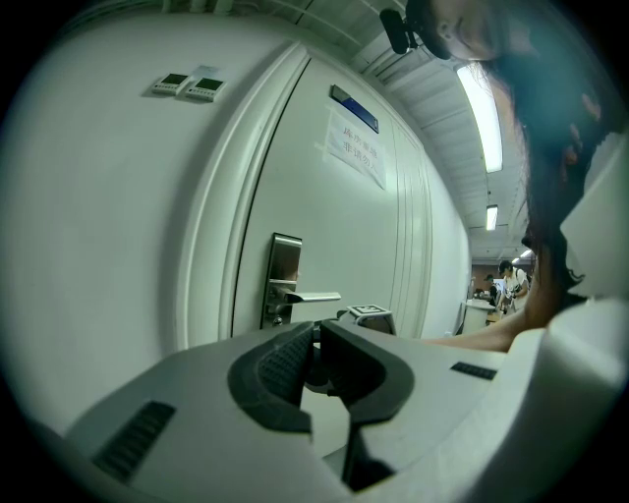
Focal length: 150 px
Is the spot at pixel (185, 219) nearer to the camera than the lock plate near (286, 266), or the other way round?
The closer one is the spot at pixel (185, 219).
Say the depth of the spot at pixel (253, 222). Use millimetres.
The spot at pixel (253, 222) sits about 303 millimeters away.
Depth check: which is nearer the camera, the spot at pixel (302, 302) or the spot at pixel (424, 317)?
The closer one is the spot at pixel (302, 302).
